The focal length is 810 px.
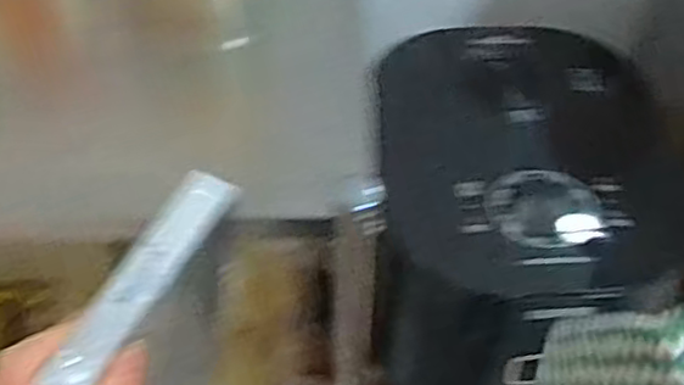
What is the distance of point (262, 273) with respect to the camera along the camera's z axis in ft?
3.153

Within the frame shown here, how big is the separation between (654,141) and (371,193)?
0.405m

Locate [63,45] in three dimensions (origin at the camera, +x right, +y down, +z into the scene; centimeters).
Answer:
(-26.1, -13.7, 79.3)

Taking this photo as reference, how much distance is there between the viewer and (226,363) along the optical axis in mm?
952

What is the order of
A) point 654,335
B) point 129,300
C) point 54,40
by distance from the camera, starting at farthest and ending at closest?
point 54,40 → point 654,335 → point 129,300

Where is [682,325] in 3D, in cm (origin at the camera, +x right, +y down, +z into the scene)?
(18.0, 7.0, 41.8)

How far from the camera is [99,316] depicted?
1.080 ft

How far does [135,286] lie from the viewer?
1.120ft

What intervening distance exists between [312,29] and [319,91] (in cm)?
6.1

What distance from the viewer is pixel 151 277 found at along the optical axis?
346mm

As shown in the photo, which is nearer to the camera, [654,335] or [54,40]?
[654,335]

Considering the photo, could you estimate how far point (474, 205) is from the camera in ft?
2.011

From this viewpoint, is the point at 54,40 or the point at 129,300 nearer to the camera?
the point at 129,300

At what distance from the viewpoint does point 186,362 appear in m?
0.938

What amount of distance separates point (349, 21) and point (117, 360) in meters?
0.553

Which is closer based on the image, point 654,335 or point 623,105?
point 654,335

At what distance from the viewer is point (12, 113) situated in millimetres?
795

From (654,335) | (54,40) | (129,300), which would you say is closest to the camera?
(129,300)

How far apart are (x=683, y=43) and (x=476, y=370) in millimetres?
461

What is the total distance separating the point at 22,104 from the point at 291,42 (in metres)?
0.262

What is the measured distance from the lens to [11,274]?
3.367 feet

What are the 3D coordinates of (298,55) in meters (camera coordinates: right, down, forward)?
(-0.042, -0.134, 0.816)

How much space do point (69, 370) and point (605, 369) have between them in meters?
0.299
